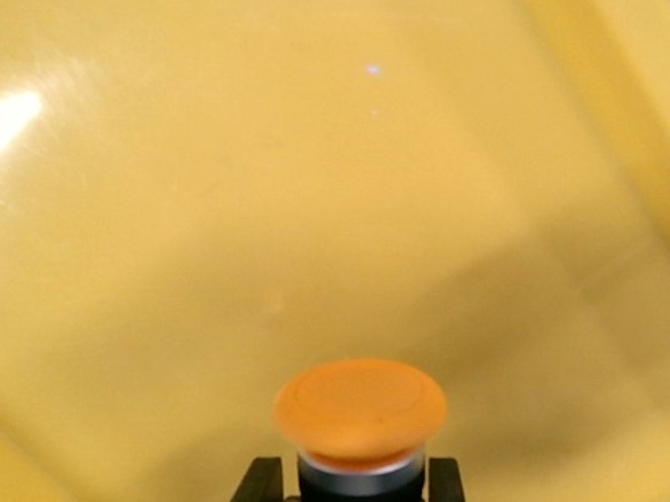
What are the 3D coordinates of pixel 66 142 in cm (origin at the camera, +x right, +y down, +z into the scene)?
(-7.6, -3.1, 18.6)

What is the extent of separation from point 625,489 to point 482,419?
0.06m

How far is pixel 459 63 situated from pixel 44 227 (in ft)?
0.43

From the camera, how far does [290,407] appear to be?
13.4cm

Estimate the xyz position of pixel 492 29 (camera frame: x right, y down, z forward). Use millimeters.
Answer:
(42, -60, 168)

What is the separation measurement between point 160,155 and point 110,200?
2.1 cm

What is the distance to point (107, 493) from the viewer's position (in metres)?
0.23

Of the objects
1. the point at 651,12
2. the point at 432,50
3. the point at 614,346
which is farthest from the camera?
the point at 614,346

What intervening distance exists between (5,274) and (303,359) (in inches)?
3.78

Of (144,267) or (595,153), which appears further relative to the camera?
(144,267)

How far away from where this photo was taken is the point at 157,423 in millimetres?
214

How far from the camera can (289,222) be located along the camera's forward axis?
18.8 cm

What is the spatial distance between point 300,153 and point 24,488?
0.15 meters

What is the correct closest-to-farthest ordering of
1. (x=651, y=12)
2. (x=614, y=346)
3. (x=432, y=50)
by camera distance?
(x=651, y=12), (x=432, y=50), (x=614, y=346)

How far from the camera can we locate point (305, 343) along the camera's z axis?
200 mm

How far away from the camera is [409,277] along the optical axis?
0.19 m

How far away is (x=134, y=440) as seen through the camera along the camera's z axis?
0.22m

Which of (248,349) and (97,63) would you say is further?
(248,349)

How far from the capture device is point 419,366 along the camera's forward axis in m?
0.20

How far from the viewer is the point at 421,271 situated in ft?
0.62

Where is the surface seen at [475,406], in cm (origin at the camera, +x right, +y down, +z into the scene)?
(4.7, 5.2, 20.3)

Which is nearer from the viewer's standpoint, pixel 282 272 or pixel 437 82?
pixel 437 82

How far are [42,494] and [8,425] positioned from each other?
27mm
